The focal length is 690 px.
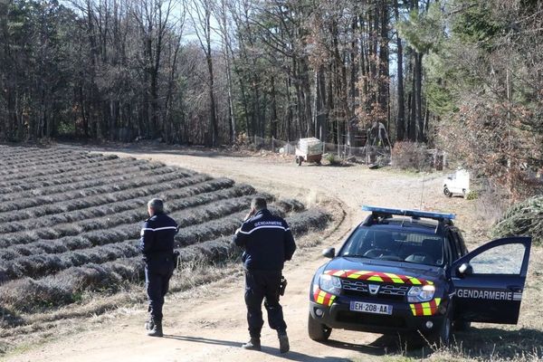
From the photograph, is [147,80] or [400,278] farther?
[147,80]

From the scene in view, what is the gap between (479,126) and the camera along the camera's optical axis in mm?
22219

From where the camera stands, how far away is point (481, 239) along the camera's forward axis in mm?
20609

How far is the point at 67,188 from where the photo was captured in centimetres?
2719

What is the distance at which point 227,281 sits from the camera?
1473cm

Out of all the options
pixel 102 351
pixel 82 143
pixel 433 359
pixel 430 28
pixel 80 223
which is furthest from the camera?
pixel 82 143

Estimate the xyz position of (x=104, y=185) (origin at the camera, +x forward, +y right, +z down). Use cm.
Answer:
(2811, -677, 20)

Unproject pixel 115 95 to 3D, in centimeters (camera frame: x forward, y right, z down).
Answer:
(6247, -1408, -771)

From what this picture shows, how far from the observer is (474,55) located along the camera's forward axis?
22.6 metres

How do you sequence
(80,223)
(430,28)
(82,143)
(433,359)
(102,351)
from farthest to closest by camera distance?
(82,143) → (430,28) → (80,223) → (102,351) → (433,359)

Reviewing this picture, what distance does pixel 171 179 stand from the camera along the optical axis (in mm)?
31328

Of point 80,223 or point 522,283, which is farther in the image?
point 80,223

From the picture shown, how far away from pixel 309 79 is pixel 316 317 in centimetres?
4686

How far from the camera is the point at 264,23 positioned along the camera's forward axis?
5325 centimetres

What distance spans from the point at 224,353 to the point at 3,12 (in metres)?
55.9

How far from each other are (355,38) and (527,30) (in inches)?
981

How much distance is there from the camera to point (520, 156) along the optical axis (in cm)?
2152

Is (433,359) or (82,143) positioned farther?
(82,143)

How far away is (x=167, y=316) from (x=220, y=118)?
67.1 metres

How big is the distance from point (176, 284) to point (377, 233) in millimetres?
5407

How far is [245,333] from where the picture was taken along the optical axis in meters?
9.95

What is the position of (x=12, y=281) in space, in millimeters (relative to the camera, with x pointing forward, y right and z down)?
(12938, -4842, 1867)

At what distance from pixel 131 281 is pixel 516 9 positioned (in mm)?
15019
